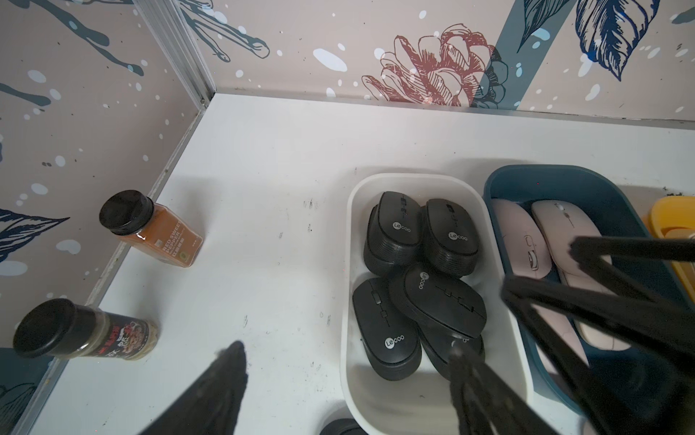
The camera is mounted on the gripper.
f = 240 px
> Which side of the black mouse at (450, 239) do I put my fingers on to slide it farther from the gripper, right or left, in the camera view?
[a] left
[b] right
[a]
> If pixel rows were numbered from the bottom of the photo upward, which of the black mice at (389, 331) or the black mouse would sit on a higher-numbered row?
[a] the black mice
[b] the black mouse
[b]
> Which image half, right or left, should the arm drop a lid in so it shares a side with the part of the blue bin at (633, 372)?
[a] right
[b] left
[a]
